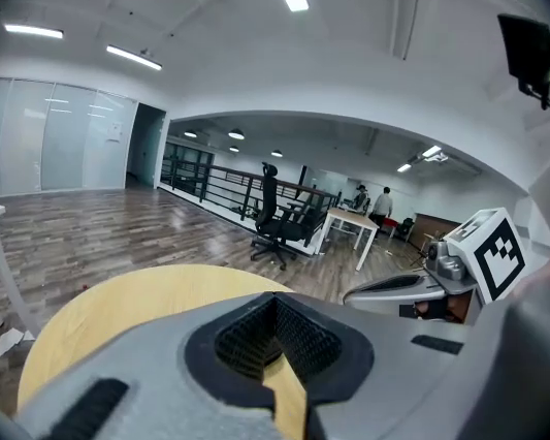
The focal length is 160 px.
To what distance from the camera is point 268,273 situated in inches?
66.23

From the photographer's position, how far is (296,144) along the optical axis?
13.622 ft

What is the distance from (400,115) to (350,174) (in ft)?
9.759

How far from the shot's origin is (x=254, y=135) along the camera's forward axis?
14.575ft

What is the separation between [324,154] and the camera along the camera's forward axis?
4.467m

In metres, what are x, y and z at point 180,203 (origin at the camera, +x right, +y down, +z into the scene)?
(-2.120, -0.351, 3.152)

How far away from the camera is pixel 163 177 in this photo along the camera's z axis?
4183 mm

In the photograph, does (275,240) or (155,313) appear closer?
(155,313)

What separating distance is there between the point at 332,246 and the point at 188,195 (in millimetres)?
3710

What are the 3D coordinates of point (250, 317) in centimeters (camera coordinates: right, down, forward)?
(-1.3, 5.3, 7.7)

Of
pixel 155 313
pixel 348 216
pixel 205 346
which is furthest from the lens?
pixel 348 216

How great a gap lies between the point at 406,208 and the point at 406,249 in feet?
4.855

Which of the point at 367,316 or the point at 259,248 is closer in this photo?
the point at 367,316

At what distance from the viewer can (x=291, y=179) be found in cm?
442.4

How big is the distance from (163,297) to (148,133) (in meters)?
5.527

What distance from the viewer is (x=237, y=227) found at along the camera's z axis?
107.54 inches

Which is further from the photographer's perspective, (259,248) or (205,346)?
(259,248)

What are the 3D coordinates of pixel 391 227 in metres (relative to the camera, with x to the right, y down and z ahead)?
(4.247, 0.302, 4.929)

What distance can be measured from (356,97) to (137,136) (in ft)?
19.479

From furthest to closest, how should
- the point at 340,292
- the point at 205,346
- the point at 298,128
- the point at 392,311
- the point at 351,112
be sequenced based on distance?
the point at 298,128 > the point at 351,112 > the point at 340,292 > the point at 392,311 > the point at 205,346

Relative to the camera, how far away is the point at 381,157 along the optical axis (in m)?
4.085

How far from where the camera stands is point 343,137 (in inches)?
158.87

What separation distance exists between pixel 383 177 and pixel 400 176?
3.166 feet
